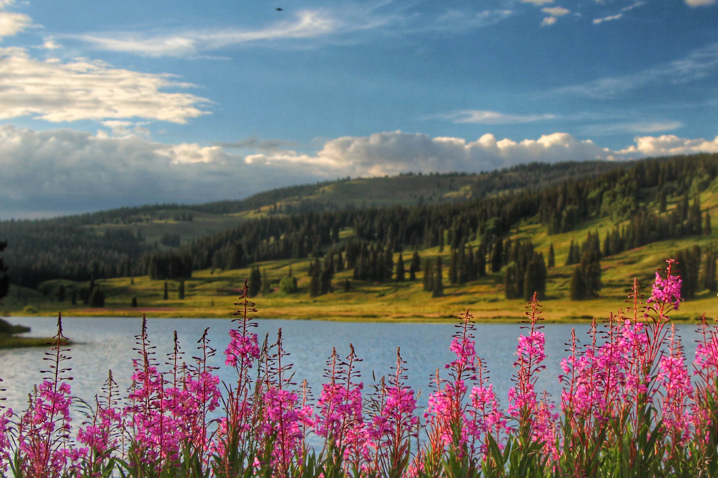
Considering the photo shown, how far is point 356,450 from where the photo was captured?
26.8 ft

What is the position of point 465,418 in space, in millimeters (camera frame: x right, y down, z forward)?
(1381, 2289, 8410)

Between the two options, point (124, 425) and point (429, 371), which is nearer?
point (124, 425)

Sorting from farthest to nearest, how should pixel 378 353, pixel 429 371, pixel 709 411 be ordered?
pixel 378 353 > pixel 429 371 > pixel 709 411

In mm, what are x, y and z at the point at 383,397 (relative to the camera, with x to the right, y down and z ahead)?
(310, 1816, 7673)

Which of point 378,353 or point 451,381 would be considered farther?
point 378,353

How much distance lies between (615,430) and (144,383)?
5.15 meters

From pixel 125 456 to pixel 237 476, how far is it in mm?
2174

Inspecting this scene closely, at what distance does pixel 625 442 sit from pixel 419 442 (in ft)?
9.80

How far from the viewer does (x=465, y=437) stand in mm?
7592

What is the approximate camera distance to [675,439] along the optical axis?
23.8ft

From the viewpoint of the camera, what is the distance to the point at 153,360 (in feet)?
26.6

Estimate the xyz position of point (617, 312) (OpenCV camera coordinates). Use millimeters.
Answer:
(3093, 892, 7614)

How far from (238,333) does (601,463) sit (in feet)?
14.4

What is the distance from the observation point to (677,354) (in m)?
8.05

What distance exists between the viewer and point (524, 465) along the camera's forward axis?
22.8ft

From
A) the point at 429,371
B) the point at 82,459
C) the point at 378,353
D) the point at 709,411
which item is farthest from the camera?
the point at 378,353

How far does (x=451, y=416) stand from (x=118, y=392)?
13.9 ft

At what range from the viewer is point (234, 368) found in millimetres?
7651

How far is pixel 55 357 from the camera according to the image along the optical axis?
9.18 metres

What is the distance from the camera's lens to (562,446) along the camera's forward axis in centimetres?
799

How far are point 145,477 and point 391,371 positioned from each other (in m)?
42.0
